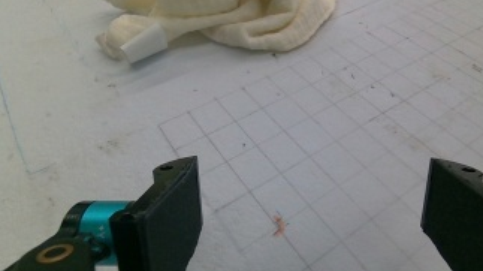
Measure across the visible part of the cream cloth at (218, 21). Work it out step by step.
Real span ≈ 15.5 cm
Edges: (112, 21), (323, 21)
Apparent span = 323 − 112 = 211 px
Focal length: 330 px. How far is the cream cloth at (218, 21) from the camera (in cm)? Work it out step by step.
Distance = focal length × real span / apparent span = 330 × 15.5 / 211 = 24.2 cm
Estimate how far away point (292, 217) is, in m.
0.16
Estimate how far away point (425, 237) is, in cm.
15.2
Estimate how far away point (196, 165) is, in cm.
10.1
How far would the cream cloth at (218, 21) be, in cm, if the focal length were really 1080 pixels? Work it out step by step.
Distance = focal length × real span / apparent span = 1080 × 15.5 / 211 = 79.3 cm
